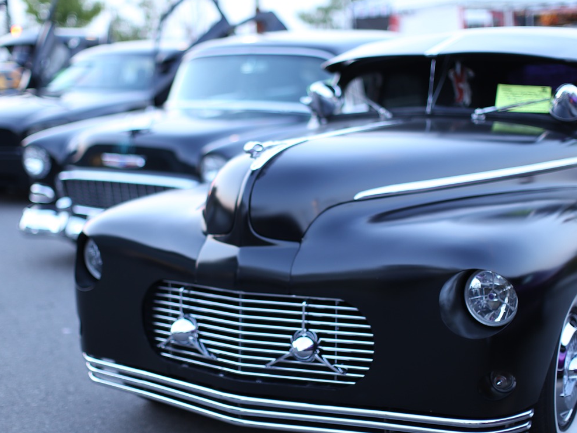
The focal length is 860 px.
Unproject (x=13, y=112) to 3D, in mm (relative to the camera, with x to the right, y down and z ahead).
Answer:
(-2950, -1118, 9206)

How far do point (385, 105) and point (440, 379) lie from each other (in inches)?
85.3

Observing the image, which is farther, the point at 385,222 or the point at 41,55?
the point at 41,55

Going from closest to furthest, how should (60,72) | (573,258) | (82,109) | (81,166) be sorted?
(573,258) < (81,166) < (82,109) < (60,72)

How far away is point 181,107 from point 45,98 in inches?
130

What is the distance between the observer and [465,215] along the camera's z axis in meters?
3.00

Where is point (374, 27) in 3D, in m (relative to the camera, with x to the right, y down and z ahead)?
(1.99, -4.38, 20.07)

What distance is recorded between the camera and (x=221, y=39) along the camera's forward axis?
8.23 metres

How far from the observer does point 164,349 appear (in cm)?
320

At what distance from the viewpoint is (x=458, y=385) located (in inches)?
106

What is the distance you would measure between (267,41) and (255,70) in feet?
0.89

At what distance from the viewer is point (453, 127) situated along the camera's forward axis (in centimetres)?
383

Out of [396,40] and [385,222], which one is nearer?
[385,222]

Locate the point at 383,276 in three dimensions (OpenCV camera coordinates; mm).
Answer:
(303, 191, 2764)

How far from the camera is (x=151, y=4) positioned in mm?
41580

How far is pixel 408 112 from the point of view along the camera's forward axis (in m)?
4.34

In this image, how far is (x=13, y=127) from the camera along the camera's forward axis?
8.97 m

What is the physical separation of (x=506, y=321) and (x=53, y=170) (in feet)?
17.4

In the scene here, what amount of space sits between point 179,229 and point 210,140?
8.88ft

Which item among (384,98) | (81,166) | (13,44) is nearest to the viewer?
(384,98)

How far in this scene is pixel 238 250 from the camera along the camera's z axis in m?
3.05

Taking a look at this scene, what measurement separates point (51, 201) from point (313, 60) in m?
2.44

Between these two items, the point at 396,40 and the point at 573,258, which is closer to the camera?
the point at 573,258
